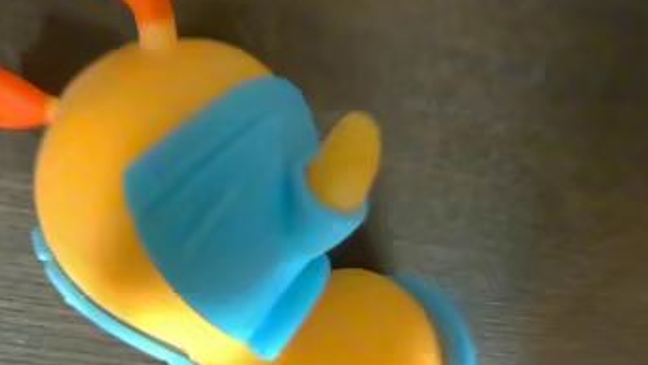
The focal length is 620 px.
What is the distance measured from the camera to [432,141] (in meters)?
0.147

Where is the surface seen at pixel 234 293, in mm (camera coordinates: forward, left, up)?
(94, 14, -17)

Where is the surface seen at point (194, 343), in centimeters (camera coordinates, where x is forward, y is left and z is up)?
(10.2, 2.2, -2.7)

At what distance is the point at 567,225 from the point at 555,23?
48 millimetres

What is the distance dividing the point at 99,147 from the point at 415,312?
2.45 inches

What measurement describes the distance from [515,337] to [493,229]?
0.096ft

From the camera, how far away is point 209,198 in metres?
0.091

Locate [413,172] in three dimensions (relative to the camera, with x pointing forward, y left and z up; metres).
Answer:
(0.148, -0.021, 0.002)

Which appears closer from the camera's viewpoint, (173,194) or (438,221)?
(173,194)

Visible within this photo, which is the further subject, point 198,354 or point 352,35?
point 352,35

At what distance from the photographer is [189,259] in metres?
0.091

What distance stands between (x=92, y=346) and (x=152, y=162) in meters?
0.075

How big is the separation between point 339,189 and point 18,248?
0.087 metres

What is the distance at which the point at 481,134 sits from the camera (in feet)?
0.486

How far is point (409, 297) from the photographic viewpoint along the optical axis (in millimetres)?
116

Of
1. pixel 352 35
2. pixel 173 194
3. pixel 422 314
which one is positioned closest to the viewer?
pixel 173 194

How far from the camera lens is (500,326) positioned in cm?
15.5

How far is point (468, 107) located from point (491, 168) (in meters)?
0.016

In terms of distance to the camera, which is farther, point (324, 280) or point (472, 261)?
point (472, 261)

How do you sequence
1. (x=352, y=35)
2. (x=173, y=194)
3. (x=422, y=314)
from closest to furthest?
(x=173, y=194) < (x=422, y=314) < (x=352, y=35)

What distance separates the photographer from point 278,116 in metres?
0.098

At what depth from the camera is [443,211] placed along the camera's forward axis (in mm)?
150

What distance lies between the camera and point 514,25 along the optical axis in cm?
14.6
